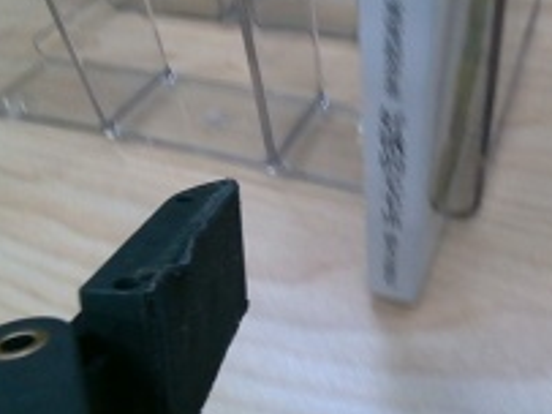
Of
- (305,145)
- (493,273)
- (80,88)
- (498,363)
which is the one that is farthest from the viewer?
(80,88)

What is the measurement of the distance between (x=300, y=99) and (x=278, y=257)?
0.07 m

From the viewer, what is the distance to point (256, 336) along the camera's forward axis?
0.620 ft

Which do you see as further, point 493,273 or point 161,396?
point 493,273

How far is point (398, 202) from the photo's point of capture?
14.9 centimetres

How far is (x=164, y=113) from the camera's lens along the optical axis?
274mm

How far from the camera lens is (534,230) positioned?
0.638ft

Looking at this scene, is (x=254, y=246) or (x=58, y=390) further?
(x=254, y=246)

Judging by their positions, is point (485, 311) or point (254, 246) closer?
point (485, 311)

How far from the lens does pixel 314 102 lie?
253mm

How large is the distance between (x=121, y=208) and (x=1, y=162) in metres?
0.07

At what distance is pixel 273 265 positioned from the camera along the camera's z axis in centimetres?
20.7

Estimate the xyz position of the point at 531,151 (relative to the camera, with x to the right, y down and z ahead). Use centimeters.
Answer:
(10.1, -2.2, 22.2)

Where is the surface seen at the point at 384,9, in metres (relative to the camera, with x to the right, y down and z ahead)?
(0.022, -0.039, 0.114)

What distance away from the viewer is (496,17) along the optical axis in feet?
0.48

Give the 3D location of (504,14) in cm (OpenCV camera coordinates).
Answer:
(6.1, -5.2, 15.0)

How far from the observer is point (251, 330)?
19.1 centimetres

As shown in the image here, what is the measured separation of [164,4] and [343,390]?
0.26 meters

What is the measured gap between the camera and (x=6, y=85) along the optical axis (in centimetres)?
31.2

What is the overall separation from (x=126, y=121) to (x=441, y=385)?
176mm

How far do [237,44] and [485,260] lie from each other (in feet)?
0.59

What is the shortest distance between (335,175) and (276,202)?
0.03 m

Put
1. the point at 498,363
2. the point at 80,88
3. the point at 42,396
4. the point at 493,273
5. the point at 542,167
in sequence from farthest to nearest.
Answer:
the point at 80,88
the point at 542,167
the point at 493,273
the point at 498,363
the point at 42,396
